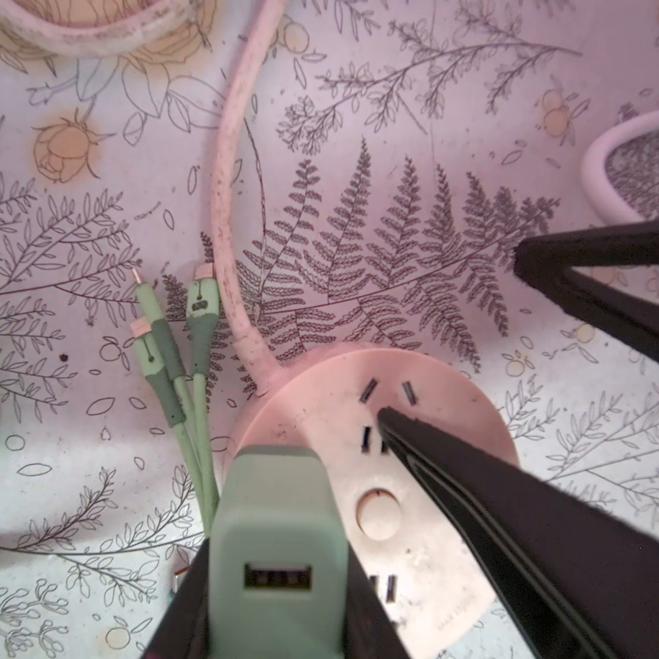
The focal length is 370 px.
Query: Please work out how wide the round button is. Measure in millimetres. Just the number.
Result: 14
Query: How far is the round button from me, looking through this camera? Measure in millimetres. Just the number.
Result: 110
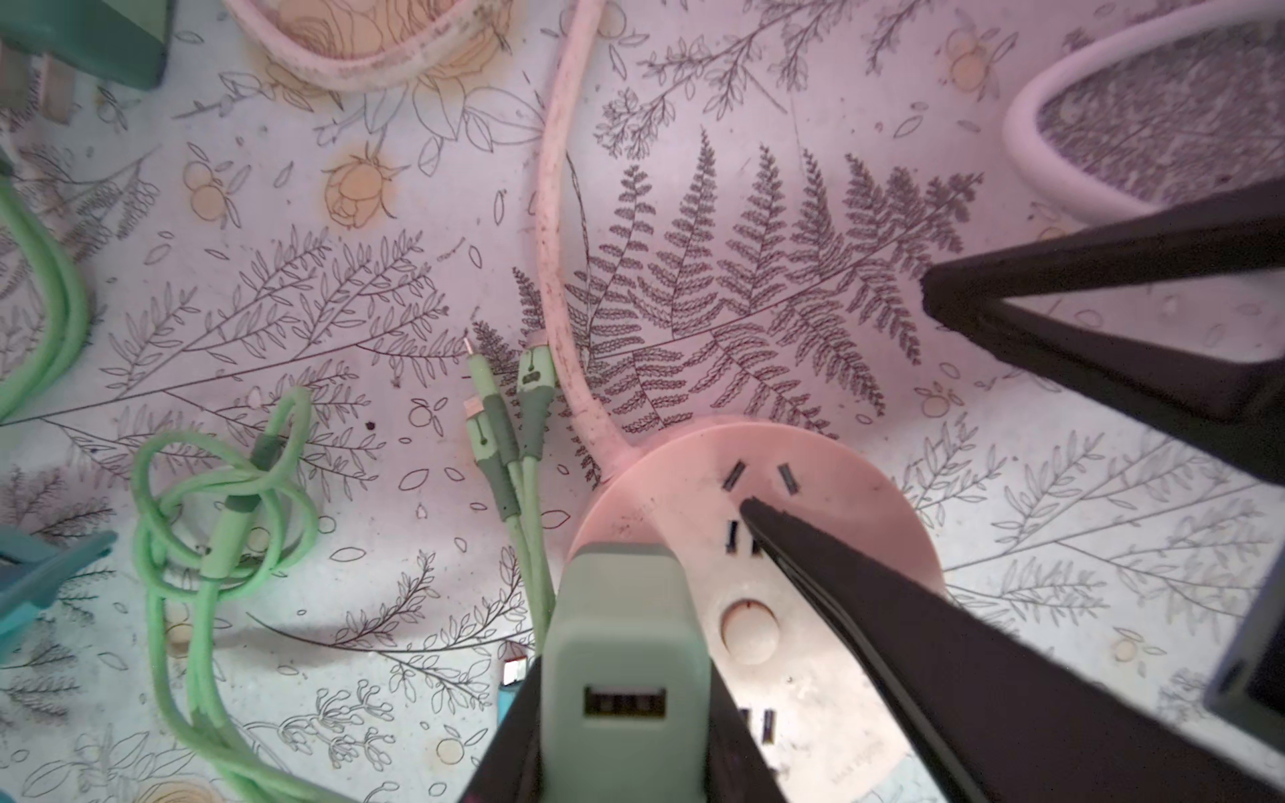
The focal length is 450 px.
Query: How far is the round button from me, looking through this camera? Measure in millimetres. Just the number.
Result: 103
